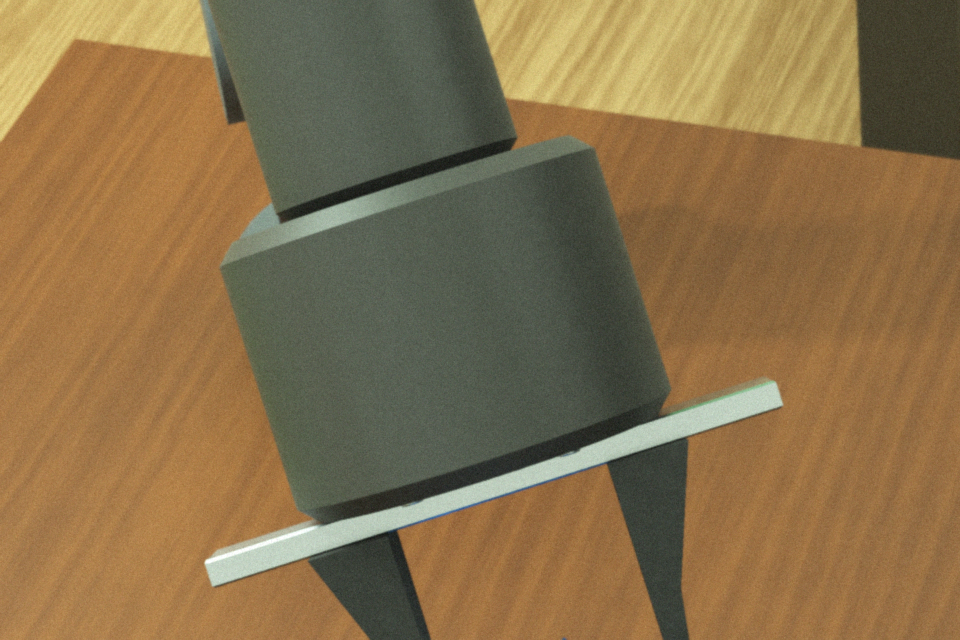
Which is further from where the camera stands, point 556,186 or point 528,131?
point 528,131

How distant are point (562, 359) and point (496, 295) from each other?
19 millimetres

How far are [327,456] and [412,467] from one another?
2.1cm

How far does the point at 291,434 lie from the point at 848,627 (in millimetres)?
397

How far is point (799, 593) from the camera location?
3.357 feet

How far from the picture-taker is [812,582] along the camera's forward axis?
1026 millimetres

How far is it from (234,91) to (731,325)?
0.207 metres

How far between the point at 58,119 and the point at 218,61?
0.818ft

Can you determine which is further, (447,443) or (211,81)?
(211,81)

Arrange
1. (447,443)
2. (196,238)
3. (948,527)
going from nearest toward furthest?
(447,443)
(948,527)
(196,238)

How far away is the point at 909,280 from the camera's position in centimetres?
113.1

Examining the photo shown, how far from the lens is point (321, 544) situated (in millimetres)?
662

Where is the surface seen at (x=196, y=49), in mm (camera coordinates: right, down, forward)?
(-225, -215, 2528)

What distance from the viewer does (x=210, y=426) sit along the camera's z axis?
111.2 centimetres

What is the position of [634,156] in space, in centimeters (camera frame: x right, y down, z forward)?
(5.8, -6.2, 120.0)

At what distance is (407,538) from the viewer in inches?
41.76

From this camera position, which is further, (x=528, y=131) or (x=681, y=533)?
(x=528, y=131)

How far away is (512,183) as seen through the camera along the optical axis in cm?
63.7

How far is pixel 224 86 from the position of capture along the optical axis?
102.6cm

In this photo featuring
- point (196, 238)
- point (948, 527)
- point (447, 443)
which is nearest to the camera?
point (447, 443)

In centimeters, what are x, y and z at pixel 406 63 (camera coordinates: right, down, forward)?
(-1.5, -5.2, 64.7)

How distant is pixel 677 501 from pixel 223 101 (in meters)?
0.420

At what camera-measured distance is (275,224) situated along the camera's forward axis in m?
1.136
